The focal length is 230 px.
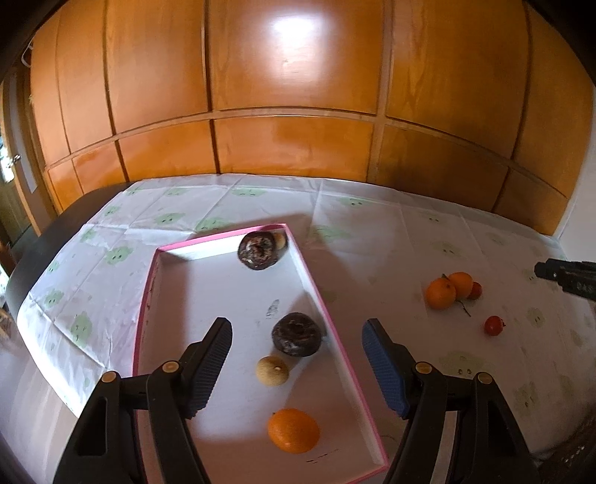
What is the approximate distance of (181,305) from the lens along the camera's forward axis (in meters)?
0.238

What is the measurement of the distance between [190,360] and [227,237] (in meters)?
0.230

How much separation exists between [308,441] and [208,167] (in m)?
0.605

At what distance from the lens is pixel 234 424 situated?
15.0 centimetres

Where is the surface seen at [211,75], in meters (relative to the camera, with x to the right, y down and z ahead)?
(-0.195, -0.423, 0.369)

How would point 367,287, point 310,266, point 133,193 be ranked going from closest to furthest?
point 367,287, point 310,266, point 133,193

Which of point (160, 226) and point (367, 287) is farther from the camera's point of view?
point (160, 226)

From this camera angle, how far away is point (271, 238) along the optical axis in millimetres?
270

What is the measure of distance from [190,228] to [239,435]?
1.025 feet

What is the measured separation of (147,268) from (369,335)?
1.034 feet

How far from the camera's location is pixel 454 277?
0.246 metres

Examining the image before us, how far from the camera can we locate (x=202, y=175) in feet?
1.690

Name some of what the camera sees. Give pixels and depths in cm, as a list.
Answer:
- pink tray (248, 310): 23.8 cm

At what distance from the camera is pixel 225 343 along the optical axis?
0.102 metres

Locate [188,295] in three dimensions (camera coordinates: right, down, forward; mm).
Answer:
(-129, 43, 249)

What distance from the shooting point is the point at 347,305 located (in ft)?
0.812

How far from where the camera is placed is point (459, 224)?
39.0 centimetres

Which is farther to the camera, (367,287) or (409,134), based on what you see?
(409,134)
